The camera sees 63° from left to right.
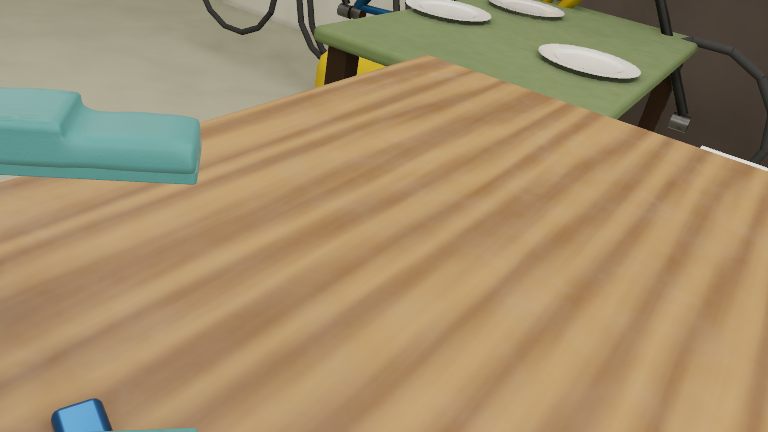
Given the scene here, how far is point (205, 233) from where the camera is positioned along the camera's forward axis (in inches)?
19.41

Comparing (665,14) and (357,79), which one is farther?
(665,14)

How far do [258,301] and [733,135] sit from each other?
3.060m

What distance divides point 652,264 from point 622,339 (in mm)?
130

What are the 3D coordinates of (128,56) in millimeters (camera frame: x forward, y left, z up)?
(3233, 1324, 827)

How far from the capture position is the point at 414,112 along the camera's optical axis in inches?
31.33

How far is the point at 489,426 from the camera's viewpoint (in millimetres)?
369

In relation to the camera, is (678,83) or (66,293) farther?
(678,83)

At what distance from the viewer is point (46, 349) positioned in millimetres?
366

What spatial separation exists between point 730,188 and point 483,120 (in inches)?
12.06

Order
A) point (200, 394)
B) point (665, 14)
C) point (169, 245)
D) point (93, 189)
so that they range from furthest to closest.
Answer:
point (665, 14), point (93, 189), point (169, 245), point (200, 394)

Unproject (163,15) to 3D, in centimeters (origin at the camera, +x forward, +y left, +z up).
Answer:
(396.6, 140.2, 127.5)

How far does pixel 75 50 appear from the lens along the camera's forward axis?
318.6 centimetres

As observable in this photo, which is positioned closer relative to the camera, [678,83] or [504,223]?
[504,223]

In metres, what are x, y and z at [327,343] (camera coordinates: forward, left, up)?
(0.408, 0.037, -0.083)

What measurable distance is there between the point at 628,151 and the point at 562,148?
0.096 m

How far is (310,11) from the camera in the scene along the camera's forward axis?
9.713 feet

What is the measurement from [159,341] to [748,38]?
307.0cm

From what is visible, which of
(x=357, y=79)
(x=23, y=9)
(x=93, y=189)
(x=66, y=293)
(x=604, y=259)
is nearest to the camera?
(x=66, y=293)

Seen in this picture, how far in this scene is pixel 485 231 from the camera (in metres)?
0.566

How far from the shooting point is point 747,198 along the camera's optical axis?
0.728m

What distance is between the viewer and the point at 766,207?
28.12 inches

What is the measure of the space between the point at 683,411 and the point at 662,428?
0.027 m
